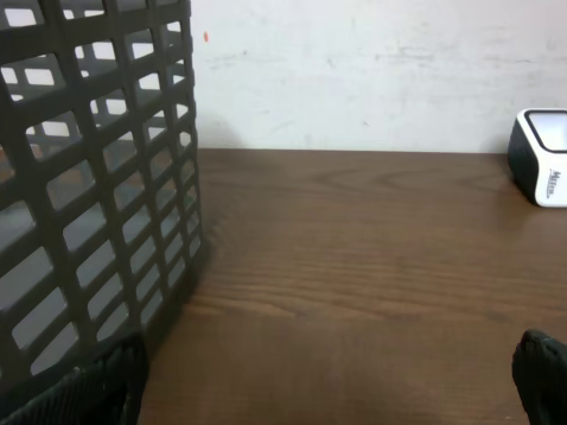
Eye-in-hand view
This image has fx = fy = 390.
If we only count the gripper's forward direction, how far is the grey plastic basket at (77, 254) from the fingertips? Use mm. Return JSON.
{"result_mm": 84}
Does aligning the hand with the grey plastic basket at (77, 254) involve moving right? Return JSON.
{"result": false}
